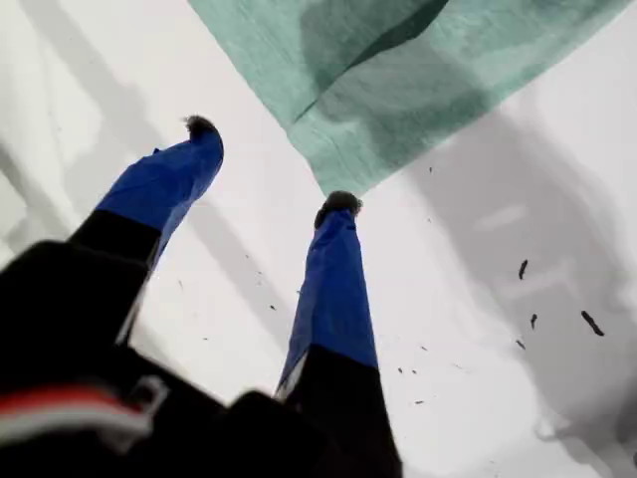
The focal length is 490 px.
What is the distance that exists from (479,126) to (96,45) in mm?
223

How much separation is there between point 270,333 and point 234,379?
0.237 feet

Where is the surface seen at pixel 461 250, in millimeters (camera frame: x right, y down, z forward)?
(76, 6, 253)

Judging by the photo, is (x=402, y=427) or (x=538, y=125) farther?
(x=402, y=427)

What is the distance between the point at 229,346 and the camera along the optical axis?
37.3 cm

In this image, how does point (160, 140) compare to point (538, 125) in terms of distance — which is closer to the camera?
point (538, 125)

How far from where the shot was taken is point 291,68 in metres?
0.24

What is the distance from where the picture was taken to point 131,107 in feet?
0.98

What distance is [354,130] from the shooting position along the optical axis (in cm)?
24.4

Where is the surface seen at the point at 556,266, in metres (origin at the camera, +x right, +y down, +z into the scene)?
(0.116, 0.013, 0.236)

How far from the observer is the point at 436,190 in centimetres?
24.3

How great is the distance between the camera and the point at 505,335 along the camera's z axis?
267 millimetres

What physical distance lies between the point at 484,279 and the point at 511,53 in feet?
0.37

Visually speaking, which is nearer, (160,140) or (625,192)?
(625,192)

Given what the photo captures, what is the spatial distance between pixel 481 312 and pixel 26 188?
34.6cm

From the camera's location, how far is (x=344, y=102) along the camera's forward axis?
0.24 m

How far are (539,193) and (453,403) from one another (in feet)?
0.49

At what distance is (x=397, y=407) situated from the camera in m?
0.33

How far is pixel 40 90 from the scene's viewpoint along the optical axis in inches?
13.04

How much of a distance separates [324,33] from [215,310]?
21.2 cm

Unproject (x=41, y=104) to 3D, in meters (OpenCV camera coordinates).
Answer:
(-0.187, -0.093, 0.337)
